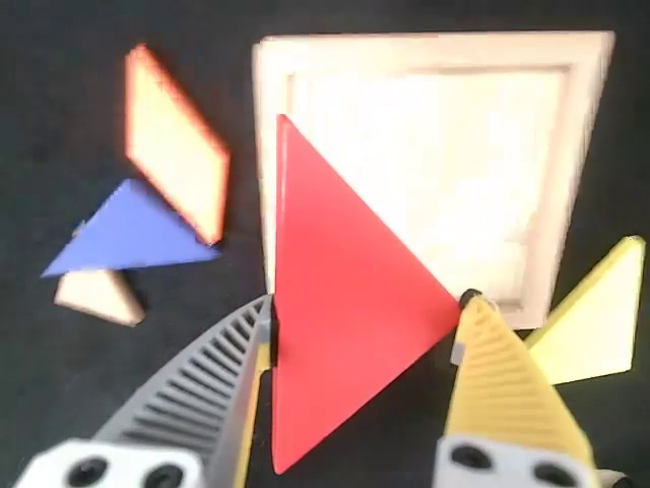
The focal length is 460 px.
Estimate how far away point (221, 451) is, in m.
0.079
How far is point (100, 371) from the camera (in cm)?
22.2
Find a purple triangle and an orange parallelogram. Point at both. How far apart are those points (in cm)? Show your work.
Purple triangle: at (126, 233), depth ≈ 18.3 cm
Orange parallelogram: at (172, 154), depth ≈ 17.9 cm
Offset in the image plane ≈ 3.6 cm
Depth offset = 18.3 − 17.9 = 0.4 cm
Straight-line distance = √(offset in the image plane² + depth offset²) = √(3.6² + 0.4²) = 3.6 cm
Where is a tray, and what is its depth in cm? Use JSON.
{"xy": [427, 51], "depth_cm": 17.0}
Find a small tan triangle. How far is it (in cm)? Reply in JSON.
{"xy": [96, 296], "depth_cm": 19.8}
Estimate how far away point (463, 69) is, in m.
0.173
